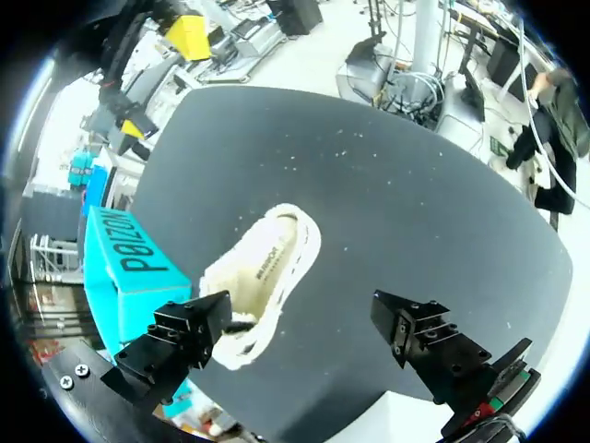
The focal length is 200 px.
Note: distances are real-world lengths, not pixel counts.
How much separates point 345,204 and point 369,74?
88.0 centimetres

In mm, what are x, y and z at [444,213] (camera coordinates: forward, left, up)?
(208, -193, 17)

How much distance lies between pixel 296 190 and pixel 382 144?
14.2cm

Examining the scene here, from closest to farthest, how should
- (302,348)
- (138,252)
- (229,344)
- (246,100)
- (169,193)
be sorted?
(229,344) → (302,348) → (138,252) → (246,100) → (169,193)

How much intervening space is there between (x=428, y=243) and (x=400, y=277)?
5.7cm

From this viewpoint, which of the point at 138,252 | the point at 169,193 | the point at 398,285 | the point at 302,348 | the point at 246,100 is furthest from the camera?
the point at 169,193

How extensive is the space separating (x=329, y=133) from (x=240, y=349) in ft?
1.054

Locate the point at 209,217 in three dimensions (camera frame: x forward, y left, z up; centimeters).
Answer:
(31.8, 16.0, 1.7)

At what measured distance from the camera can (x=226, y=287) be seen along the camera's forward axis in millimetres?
198

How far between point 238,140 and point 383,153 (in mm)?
249

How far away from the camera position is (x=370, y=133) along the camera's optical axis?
0.250 meters

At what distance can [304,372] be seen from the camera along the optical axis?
238 millimetres

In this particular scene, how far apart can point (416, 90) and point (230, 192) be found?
101.4 centimetres

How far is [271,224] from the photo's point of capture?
0.233 metres

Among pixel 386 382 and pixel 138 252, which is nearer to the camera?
pixel 386 382

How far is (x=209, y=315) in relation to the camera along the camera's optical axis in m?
0.077

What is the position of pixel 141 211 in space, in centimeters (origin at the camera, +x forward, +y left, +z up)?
(41.0, 44.4, 4.2)

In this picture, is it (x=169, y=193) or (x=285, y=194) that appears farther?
(x=169, y=193)

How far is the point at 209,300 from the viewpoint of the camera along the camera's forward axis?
0.086m

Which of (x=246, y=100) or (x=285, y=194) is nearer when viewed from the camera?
(x=285, y=194)

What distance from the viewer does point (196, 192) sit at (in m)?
0.338

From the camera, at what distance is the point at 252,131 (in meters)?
0.314

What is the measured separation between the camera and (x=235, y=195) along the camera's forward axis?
305 mm
